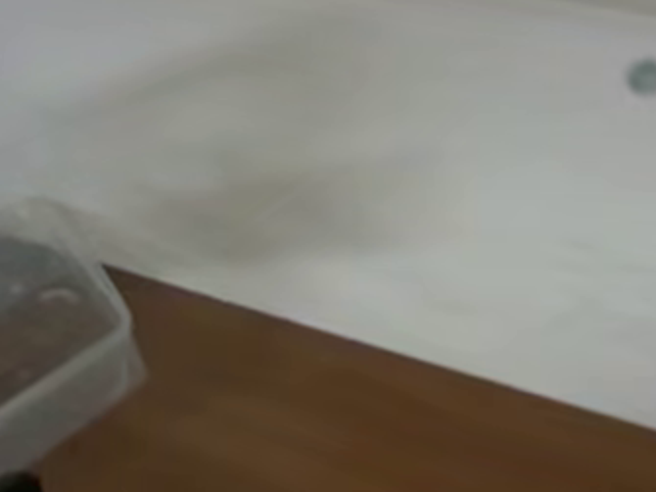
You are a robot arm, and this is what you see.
i need the depth for point (x=331, y=383)
Answer:
57.4cm
In this picture, how far from the camera is point (x=251, y=212)?
Answer:
50.9cm
From the camera's point of view, which is nearer: point (x=138, y=185) or point (x=367, y=91)?
Answer:
point (x=367, y=91)
In this picture, how far from the camera is point (x=400, y=312)?
Answer:
54.0cm
Quick check: how far is point (x=138, y=185) from point (x=367, y=91)?
Answer:
24.5cm
the depth at point (x=122, y=130)?
Answer:
49.1cm
